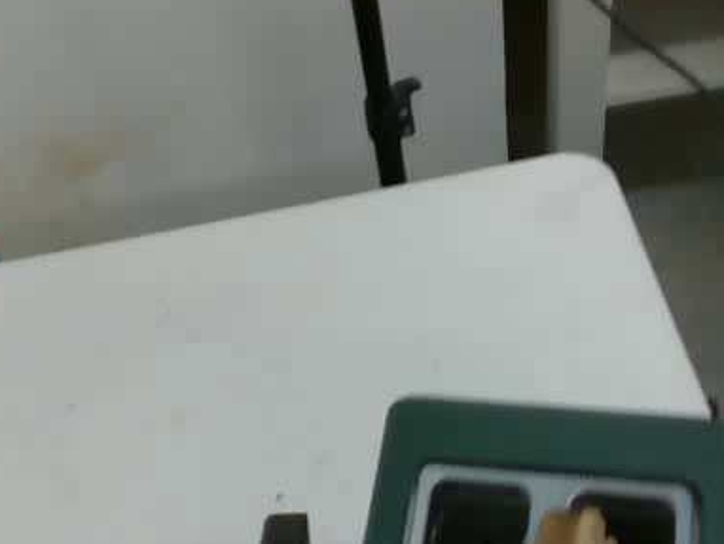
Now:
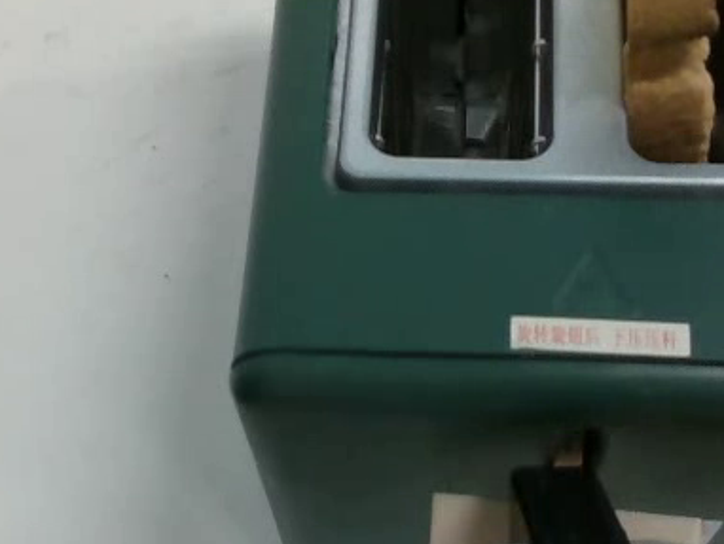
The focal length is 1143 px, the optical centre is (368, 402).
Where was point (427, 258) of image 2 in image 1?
out of view
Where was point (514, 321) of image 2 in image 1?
out of view
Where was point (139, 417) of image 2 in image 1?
out of view
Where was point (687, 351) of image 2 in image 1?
out of view
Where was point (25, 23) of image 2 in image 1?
[185, 530]
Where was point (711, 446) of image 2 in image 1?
out of view
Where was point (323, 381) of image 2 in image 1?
out of view
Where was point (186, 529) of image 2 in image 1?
out of view
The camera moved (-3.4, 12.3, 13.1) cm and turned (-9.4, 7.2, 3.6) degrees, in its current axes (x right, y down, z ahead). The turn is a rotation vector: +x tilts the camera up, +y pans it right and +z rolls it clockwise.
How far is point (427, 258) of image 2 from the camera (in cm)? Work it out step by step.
In image 1: out of view, so can't triangulate
Estimated depth ≈ 21.2 cm
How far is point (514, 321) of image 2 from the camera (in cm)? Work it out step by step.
In image 1: out of view, so can't triangulate
Estimated depth ≈ 20.6 cm
